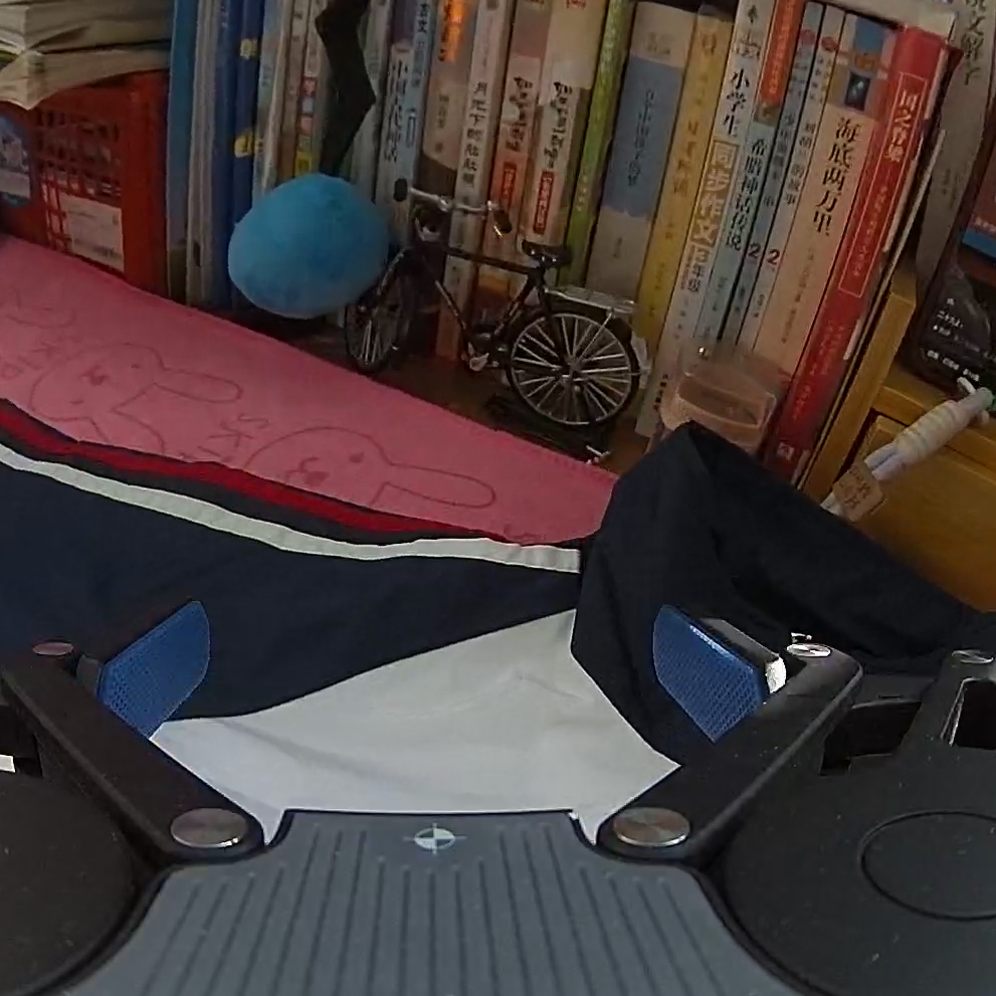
### gripper aperture needed for the blue plush near [308, 250]? A rough figure will do. Don't use digits.
seven centimetres

### Can you tell how far the blue plush near [308, 250] is from the camera? A rough figure will do. Don't use digits.
thirty-four centimetres

### Camera-to-model bicycle range? A rough figure will do. Don't use digits.
thirty-six centimetres

